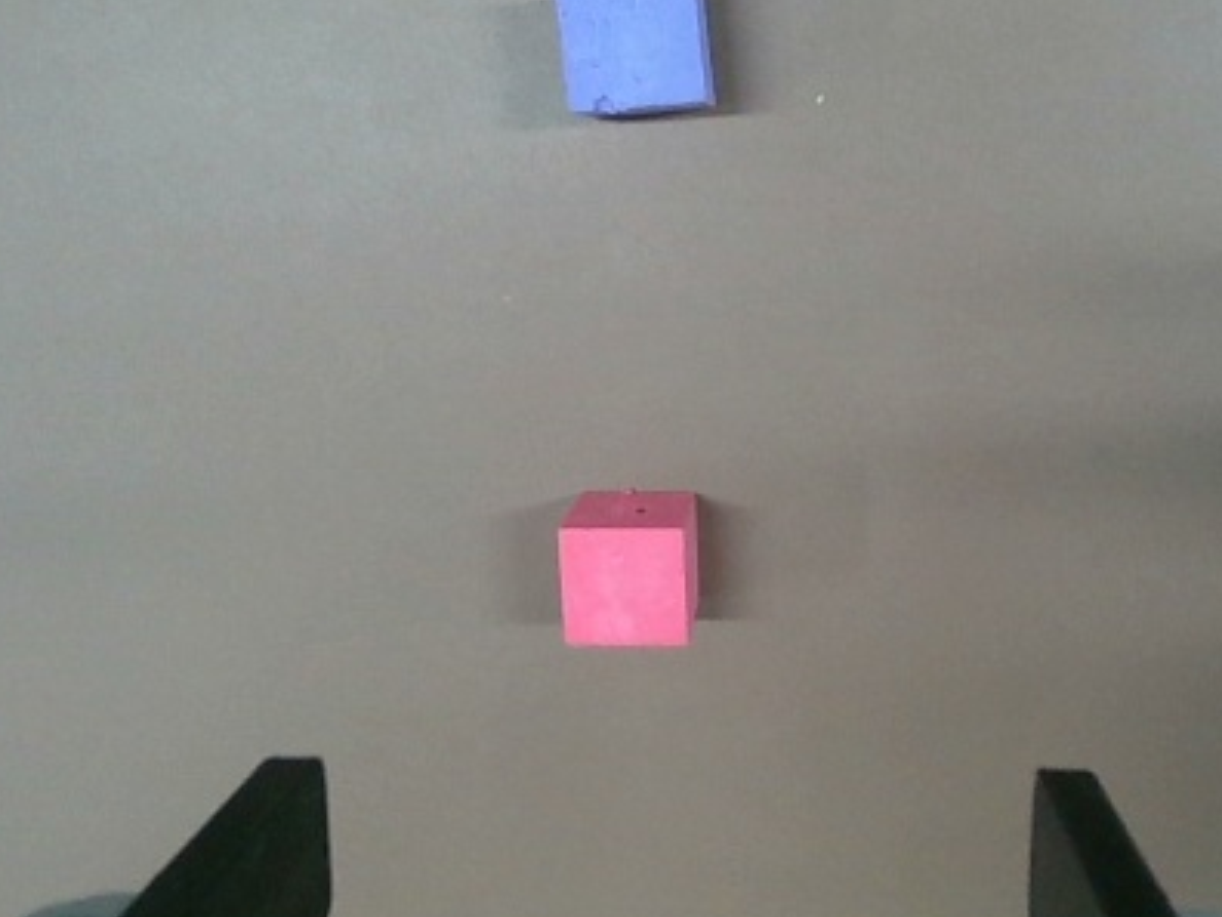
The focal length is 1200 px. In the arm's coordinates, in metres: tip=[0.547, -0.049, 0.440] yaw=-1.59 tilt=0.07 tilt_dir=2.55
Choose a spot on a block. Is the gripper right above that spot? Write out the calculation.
Block: pixel (627, 538)
Where the gripper would land: (771, 375)
Offset right in the picture ≈ -0.068 m
Offset up in the picture ≈ -0.069 m
Picture right, in the arm's axes = (cos(yaw), sin(yaw)) = (cos(-1.59), sin(-1.59)) = (-0.019, -1.000)
Picture up, in the arm's axes = (-sin(yaw), cos(yaw)) = (1.000, -0.019)
Move = offset right × picture right + offset up × picture up = -0.068 × (-0.019, -1.000) + (-0.069) × (1.000, -0.019) = (-0.068, 0.069) m
Target = tip + move = (0.547, -0.049) + (-0.068, 0.069) = (0.479, 0.020) m
Distance to move = √((-0.068)² + 0.069²) = 0.097 m
Lined up (within 0.02 m)? 0.097 ≥ 0.02, so no
